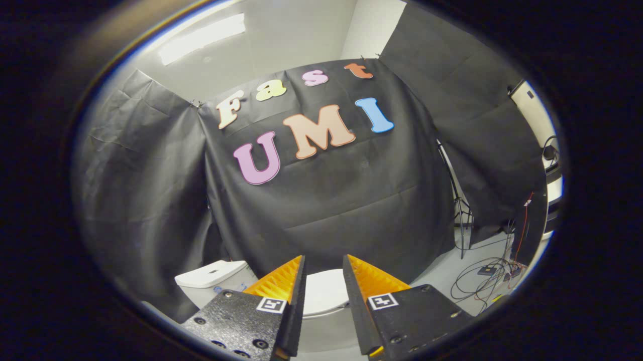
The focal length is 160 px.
Q1. Is the black cloth wall at (x=326, y=211) at less than 100 cm from the camera?
A1. yes

Q2. Is the cistern at (x=213, y=280) at less than 10 cm from the camera?
A2. no

Q3. Is the spot at (x=401, y=264) at less than 100 cm from the camera?
A3. yes

Q4. Is the spot at (x=290, y=211) at less than 30 cm from the camera?
A4. no

Q5. Is the spot at (x=394, y=117) at less than 57 cm from the camera?
A5. no

